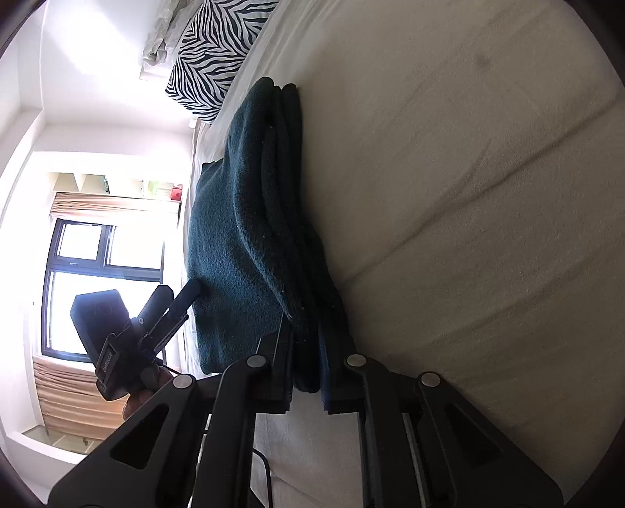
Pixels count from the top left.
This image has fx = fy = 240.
Operator: Which is farther away in this picture, pixel column 289, row 122 or pixel column 161, row 240?
Robot: Pixel column 161, row 240 is further away.
Operator: Give the depth of pixel column 449, row 282 relative to the camera.
Robot: Pixel column 449, row 282 sits about 8 cm away.
Operator: Measure pixel column 313, row 272 to pixel column 289, row 122, straight line.
Robot: Estimated: 12 cm.
Operator: How far away from the viewer does pixel column 313, row 272 sit?
Robot: The camera is 13 cm from pixel column 313, row 272.
Operator: what depth is pixel column 267, row 177 at
Robot: 14 cm, roughly.
Operator: Quick check: how far is pixel column 478, row 117 from pixel column 178, row 178?
Robot: Looks like 271 cm.
